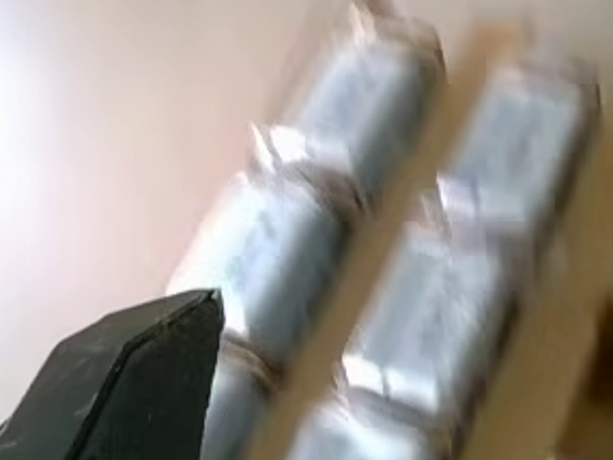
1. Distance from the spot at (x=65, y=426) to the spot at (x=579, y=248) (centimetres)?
15.2
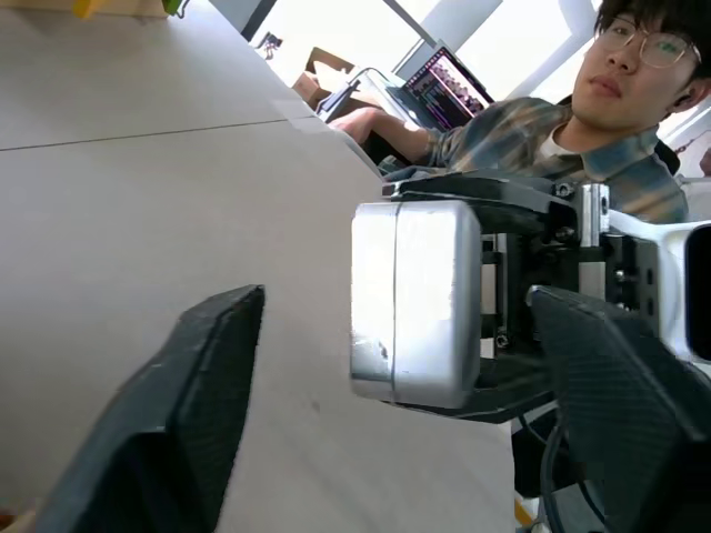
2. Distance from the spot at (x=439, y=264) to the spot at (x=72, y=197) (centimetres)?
22.2
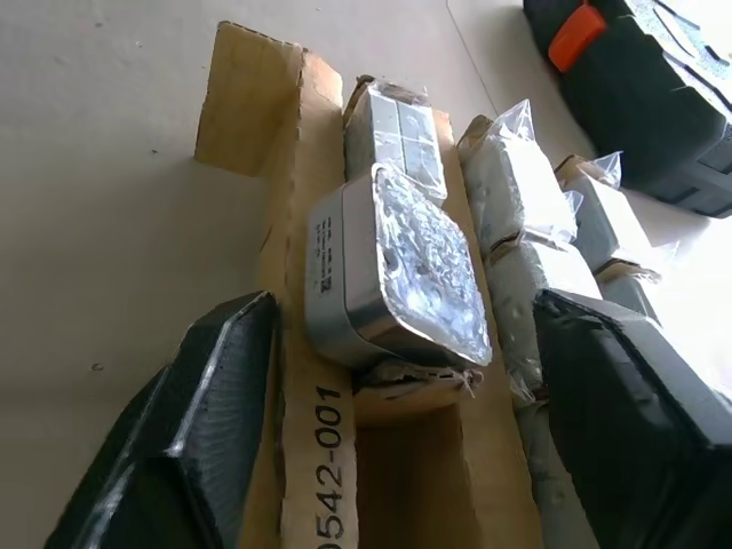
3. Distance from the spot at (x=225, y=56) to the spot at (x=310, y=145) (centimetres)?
3.5
